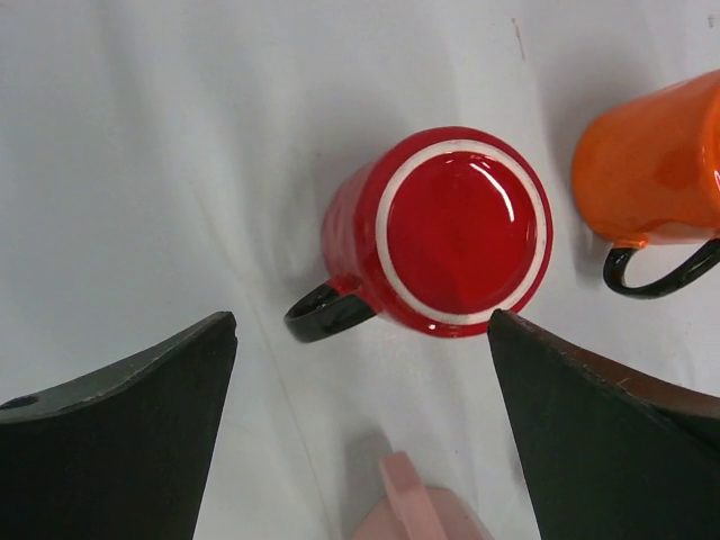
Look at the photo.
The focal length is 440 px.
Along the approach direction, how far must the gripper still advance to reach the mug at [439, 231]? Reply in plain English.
Measured along the approach axis, the fingertips are short of the mug at [439, 231] by 3.4 centimetres.
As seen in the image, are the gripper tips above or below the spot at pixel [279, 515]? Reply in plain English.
The gripper tips appear above the spot at pixel [279, 515] in the image.
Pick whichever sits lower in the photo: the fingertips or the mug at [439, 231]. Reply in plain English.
The fingertips are lower in the photo.
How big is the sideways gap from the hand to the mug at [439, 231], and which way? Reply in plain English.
The left/right gap between the gripper fingers and the mug at [439, 231] measures 2.9 centimetres to the right.
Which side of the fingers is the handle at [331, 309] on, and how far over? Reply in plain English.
Taken left-right from the claw, the handle at [331, 309] is located 1.3 centimetres to the left.
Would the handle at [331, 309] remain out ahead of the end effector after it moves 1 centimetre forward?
Yes
